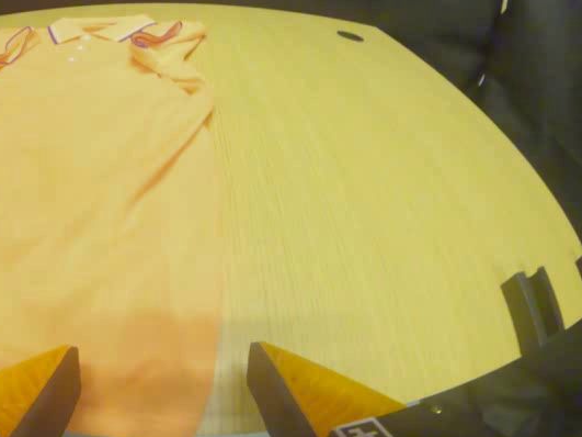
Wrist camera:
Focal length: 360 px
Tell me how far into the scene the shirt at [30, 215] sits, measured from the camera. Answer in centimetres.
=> 18.2
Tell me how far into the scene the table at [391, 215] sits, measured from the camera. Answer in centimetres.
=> 27.5
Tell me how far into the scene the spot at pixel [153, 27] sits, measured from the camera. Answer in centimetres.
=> 43.6
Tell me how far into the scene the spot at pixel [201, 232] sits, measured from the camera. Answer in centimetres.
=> 21.6
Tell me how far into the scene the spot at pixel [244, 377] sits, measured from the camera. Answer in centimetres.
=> 16.5
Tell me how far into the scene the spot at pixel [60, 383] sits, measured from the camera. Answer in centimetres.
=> 9.7
